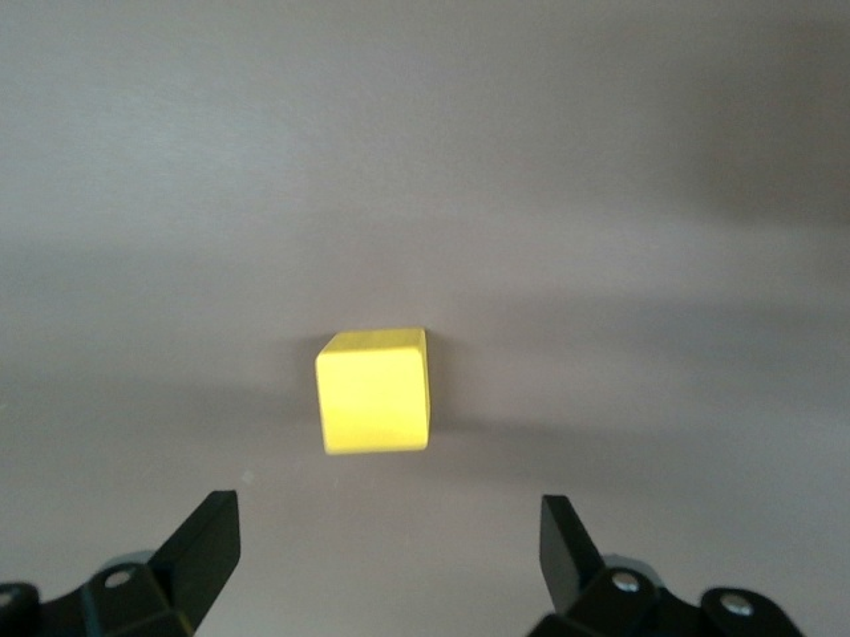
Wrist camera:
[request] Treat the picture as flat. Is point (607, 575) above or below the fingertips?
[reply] Below
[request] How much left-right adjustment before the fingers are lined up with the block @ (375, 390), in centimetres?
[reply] Left by 1.3 cm
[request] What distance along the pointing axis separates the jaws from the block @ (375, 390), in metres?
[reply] 0.077 m
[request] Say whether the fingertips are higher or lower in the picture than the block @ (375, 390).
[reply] Lower
